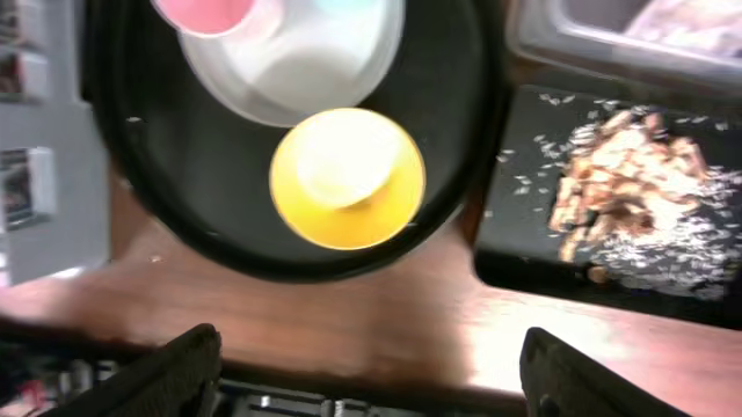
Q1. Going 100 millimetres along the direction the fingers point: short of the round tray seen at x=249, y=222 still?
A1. Yes

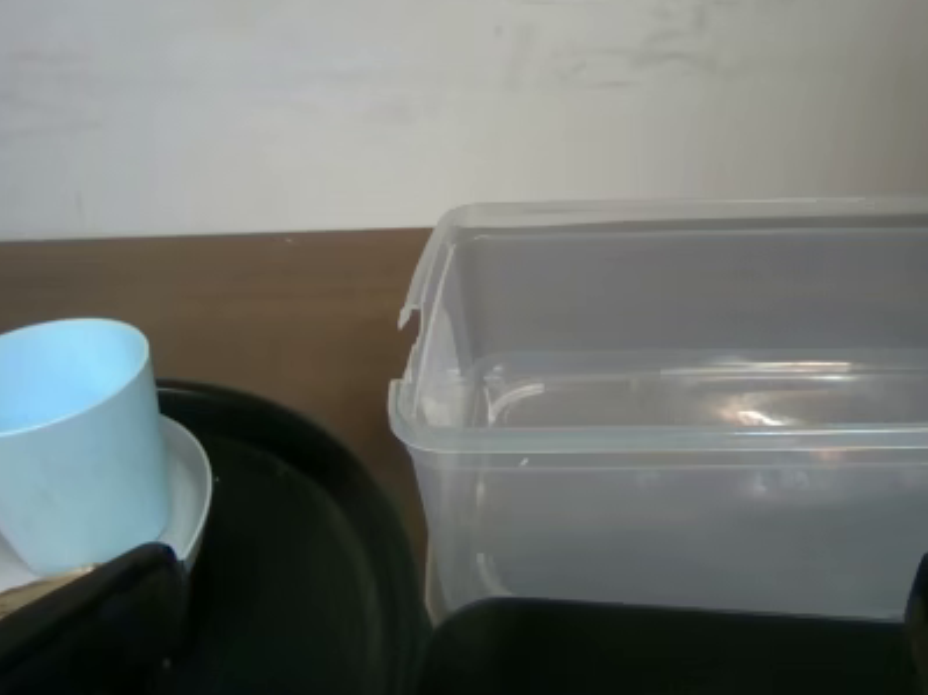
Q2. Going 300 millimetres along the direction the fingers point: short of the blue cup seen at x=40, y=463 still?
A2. No

